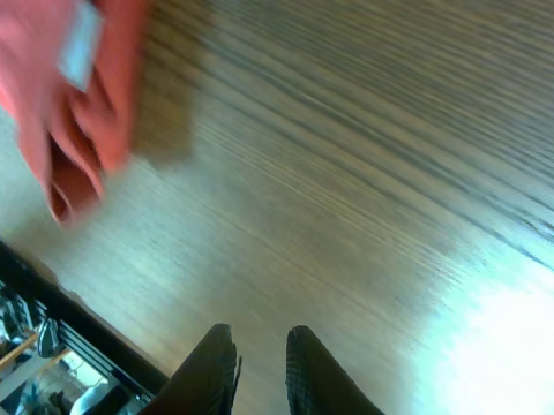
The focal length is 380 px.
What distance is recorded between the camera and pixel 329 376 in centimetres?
6.6

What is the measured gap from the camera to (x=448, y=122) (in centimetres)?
14.3

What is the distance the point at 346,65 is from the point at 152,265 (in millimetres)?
215

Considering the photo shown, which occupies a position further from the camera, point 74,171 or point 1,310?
point 1,310

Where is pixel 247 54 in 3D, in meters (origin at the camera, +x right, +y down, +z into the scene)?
(-0.013, -0.069, 0.168)

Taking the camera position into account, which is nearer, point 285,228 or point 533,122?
point 533,122

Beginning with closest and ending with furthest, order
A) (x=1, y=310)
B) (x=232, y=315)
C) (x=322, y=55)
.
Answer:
(x=322, y=55) → (x=232, y=315) → (x=1, y=310)

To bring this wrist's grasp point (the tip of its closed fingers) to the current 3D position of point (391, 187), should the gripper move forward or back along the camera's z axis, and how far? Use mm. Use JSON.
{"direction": "forward", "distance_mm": 71}

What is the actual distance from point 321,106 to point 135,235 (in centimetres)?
18.7

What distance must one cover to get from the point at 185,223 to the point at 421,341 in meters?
0.156

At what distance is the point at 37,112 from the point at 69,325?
0.288 m

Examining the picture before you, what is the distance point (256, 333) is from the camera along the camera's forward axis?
10.48 inches

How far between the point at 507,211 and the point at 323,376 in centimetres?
11.8

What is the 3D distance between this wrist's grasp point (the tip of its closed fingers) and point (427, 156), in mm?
103

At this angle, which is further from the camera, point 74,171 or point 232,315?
point 232,315

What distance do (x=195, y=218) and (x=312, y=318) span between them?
96mm

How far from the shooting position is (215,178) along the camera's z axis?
214mm

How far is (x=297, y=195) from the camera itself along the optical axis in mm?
192

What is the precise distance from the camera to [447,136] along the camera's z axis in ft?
0.476

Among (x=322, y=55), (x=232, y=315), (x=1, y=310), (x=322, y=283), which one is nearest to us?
(x=322, y=55)

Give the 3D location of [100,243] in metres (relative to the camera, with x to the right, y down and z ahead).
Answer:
(-0.152, 0.031, 0.316)

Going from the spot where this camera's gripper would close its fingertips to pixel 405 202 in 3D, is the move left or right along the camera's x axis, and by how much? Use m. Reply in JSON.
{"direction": "right", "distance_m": 0.061}

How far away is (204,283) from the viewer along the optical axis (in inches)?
10.56

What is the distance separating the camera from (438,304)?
0.183 m

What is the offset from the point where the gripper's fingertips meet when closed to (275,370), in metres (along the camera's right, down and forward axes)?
(0.003, 0.086, 0.182)

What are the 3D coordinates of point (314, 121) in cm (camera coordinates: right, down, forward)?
(1.7, -3.8, 16.8)

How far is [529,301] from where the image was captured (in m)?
0.161
